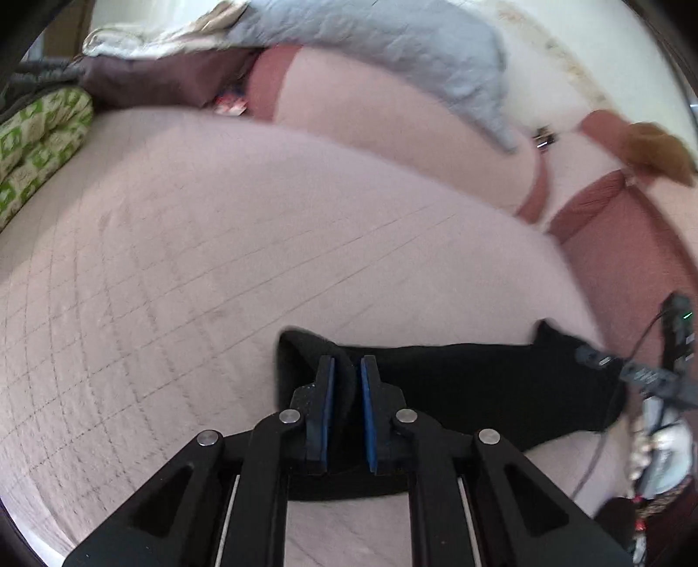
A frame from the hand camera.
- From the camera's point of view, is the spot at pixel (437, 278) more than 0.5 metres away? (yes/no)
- no
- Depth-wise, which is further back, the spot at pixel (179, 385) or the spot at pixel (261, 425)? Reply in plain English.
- Comparing how far the spot at pixel (179, 385) and the spot at pixel (261, 425) are from the camera, the farther is the spot at pixel (179, 385).
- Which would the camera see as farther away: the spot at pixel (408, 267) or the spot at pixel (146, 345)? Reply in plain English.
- From the camera's viewpoint, the farther of the spot at pixel (408, 267) and the spot at pixel (146, 345) is the spot at pixel (408, 267).
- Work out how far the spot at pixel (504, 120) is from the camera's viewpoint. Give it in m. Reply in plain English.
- The spot at pixel (504, 120) is at a depth of 0.436 metres.
